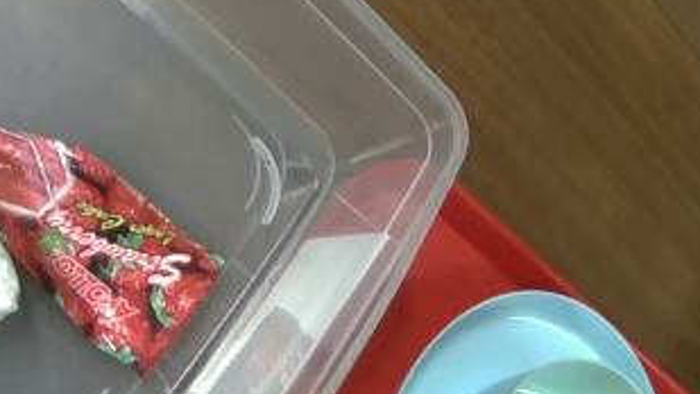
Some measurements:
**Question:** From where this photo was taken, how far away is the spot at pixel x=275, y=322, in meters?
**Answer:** 0.277 m

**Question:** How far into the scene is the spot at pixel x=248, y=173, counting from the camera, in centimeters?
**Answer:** 32.8 cm

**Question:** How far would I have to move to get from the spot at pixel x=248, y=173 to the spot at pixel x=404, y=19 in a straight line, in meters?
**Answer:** 0.126 m

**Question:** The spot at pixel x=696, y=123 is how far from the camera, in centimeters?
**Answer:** 49.0 cm

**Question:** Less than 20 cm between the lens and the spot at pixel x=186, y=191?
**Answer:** No

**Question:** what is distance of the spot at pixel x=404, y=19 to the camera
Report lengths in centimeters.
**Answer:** 38.9 cm

